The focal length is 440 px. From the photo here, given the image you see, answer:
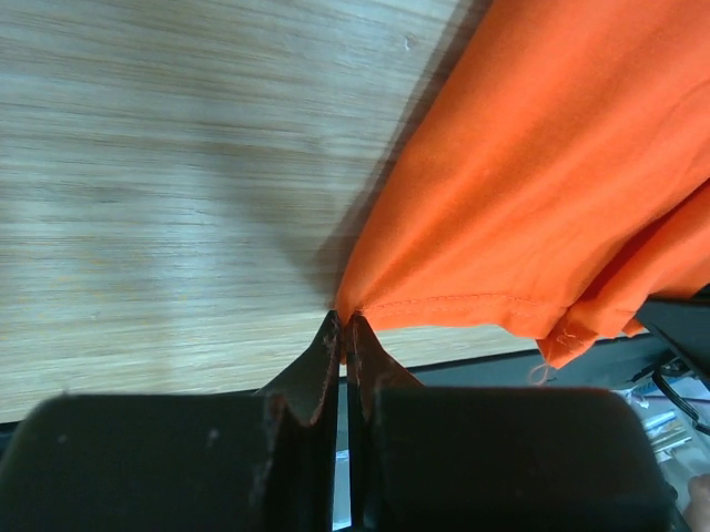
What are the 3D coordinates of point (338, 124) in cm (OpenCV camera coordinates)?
(-0.4, -3.2, 9.6)

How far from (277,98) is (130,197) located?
0.04 m

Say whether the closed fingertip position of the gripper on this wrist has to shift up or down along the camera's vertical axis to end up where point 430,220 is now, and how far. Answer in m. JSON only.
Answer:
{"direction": "up", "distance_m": 0.033}

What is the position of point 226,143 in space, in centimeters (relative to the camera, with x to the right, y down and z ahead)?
(-2.7, -2.6, 9.2)

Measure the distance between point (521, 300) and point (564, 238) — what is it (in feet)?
0.13

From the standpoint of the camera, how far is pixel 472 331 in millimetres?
214

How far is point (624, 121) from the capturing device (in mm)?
121

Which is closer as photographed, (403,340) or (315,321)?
(315,321)

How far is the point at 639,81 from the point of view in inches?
4.33

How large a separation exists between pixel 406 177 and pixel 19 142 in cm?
8.3

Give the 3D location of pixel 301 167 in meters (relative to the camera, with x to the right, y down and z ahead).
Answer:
(-0.013, -0.024, 0.103)

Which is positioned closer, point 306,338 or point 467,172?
point 467,172

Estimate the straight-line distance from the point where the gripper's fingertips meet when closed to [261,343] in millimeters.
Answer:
36

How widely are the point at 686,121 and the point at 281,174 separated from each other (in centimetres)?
12.2

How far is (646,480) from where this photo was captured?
1.19 inches

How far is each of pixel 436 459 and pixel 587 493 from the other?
1.0 centimetres

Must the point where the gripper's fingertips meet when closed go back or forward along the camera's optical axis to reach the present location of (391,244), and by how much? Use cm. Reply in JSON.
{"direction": "back", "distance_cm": 2.1}

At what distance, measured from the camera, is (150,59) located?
0.07 meters

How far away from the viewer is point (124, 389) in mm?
160

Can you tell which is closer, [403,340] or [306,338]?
[306,338]

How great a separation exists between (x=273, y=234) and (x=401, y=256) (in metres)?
0.04

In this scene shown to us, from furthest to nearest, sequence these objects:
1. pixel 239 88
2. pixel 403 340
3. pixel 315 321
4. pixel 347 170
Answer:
pixel 403 340
pixel 315 321
pixel 347 170
pixel 239 88

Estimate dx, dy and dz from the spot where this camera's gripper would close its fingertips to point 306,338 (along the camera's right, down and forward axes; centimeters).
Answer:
(-1.6, 0.9, 2.1)

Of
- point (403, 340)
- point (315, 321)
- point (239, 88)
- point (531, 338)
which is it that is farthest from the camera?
point (531, 338)

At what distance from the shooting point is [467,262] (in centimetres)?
15.2

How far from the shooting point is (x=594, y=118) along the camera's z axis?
11.6 centimetres

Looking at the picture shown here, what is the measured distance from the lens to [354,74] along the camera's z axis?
3.46 inches
